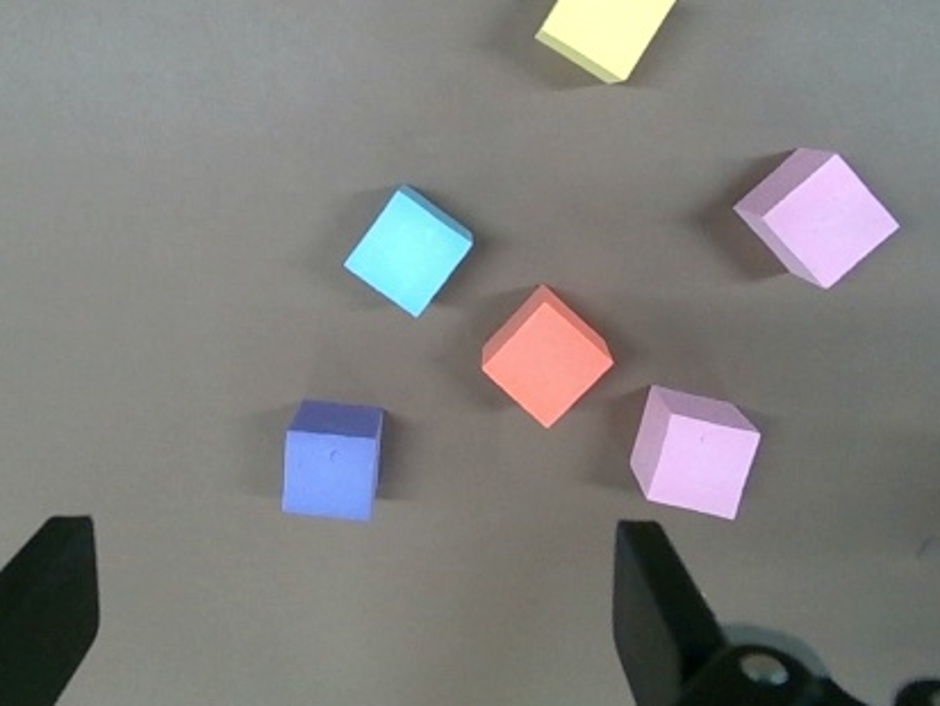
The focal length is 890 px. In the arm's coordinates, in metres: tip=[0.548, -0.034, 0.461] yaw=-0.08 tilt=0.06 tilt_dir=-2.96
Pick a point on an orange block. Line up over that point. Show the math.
Orange block: pixel (547, 358)
Where the gripper would land: (431, 268)
Offset right in the picture ≈ 0.074 m
Offset up in the picture ≈ -0.060 m
Picture right, in the arm's axes = (cos(yaw), sin(yaw)) = (cos(-0.08), sin(-0.08)) = (0.997, -0.080)
Picture up, in the arm's axes = (-sin(yaw), cos(yaw)) = (0.080, 0.997)
Move = offset right · picture right + offset up · picture up = 0.074 · (0.997, -0.080) + (-0.060) · (0.080, 0.997) = (0.069, -0.066) m
Target = tip + move = (0.548, -0.034) + (0.069, -0.066) = (0.617, -0.100) m
Distance to move = √(0.069² + (-0.066)²) = 0.095 m
Lined up before the move (within 0.02 m)? 0.095 ≥ 0.02, so no
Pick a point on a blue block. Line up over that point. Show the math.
Blue block: pixel (415, 244)
Where the gripper would land: (431, 268)
Offset right in the picture ≈ -0.010 m
Offset up in the picture ≈ 0.015 m
Picture right, in the arm's axes = (cos(yaw), sin(yaw)) = (cos(-0.08), sin(-0.08)) = (0.997, -0.080)
Picture up, in the arm's axes = (-sin(yaw), cos(yaw)) = (0.080, 0.997)
Move = offset right · picture right + offset up · picture up = -0.010 · (0.997, -0.080) + 0.015 · (0.080, 0.997) = (-0.009, 0.016) m
Target = tip + move = (0.548, -0.034) + (-0.009, 0.016) = (0.539, -0.018) m
Distance to move = √((-0.009)² + 0.016²) = 0.018 m
Lined up before the move (within 0.02 m)? 0.018 < 0.02, so yes
